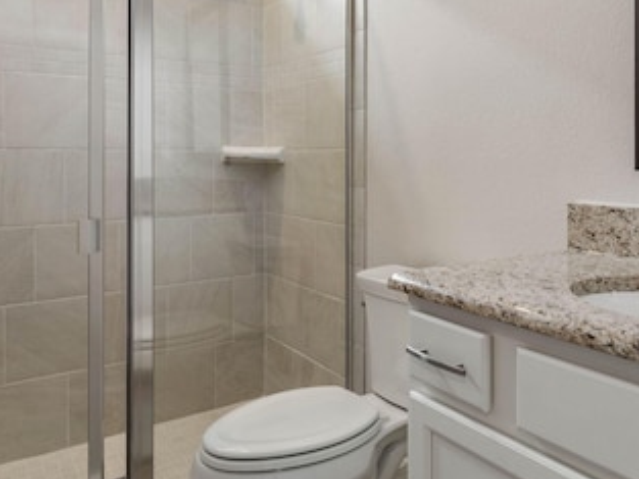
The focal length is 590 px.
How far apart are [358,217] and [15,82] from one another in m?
1.17

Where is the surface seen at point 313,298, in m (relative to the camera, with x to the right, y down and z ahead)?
(-0.01, 0.21, 2.26)

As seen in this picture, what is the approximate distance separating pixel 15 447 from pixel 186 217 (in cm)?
78

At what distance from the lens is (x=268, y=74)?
6.97 feet

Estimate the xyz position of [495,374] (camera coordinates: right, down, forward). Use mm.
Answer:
(279, 208, 926)

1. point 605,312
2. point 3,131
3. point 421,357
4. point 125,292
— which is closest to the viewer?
point 605,312

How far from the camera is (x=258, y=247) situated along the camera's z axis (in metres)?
2.21

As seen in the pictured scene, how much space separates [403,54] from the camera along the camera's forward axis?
189 centimetres

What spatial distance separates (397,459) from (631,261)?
2.65 ft

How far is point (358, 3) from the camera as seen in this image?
2089 millimetres

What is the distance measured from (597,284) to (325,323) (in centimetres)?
133

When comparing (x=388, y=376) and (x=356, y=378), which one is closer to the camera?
(x=388, y=376)

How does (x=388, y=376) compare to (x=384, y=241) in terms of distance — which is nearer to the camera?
(x=388, y=376)

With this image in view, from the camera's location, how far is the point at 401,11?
1.88 metres

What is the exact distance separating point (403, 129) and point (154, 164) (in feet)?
2.69

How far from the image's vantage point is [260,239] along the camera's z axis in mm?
2215

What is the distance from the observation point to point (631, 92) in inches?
47.1

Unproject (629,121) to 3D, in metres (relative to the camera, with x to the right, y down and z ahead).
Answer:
(0.69, -0.26, 1.21)

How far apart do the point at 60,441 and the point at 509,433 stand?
48.3 inches

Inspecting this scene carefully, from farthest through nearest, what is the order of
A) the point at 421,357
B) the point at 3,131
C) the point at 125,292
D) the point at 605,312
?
the point at 125,292 → the point at 3,131 → the point at 421,357 → the point at 605,312

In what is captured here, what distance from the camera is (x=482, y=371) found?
3.05 feet

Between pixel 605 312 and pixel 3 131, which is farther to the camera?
pixel 3 131

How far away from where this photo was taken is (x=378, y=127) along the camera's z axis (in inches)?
80.7
